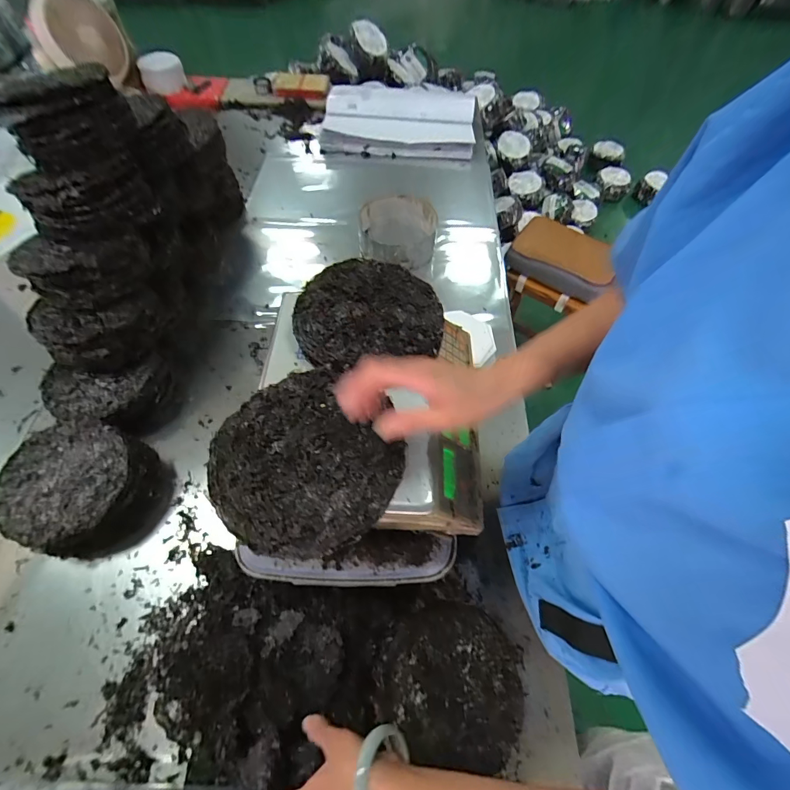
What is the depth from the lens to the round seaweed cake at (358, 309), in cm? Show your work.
Opposite edges: (292, 318), (444, 318)
Physical size parallel to the image plane ≈ 21.2 cm
Size in the image = 444 - 292 = 152 px
Focal length ≈ 380 px
Distance = focal length × physical size / size in the image = 380 × 21.2 / 152 = 53.0 cm
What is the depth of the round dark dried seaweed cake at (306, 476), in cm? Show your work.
Opposite edges: (333, 382), (216, 514)
Physical size parallel to the image plane ≈ 18.8 cm
Size in the image = √((333 - 216)² + (514 - 382)²) = 176 px
Distance = focal length × physical size / size in the image = 380 × 18.8 / 176 = 40.6 cm
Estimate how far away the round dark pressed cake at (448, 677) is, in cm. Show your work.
Opposite edges: (448, 600), (448, 769)
Physical size parallel to the image plane ≈ 24.5 cm
Size in the image = 769 - 600 = 169 px
Distance = focal length × physical size / size in the image = 380 × 24.5 / 169 = 55.1 cm
